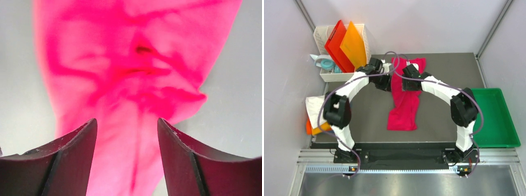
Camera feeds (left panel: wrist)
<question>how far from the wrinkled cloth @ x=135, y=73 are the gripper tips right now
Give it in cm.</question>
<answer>7.2 cm</answer>
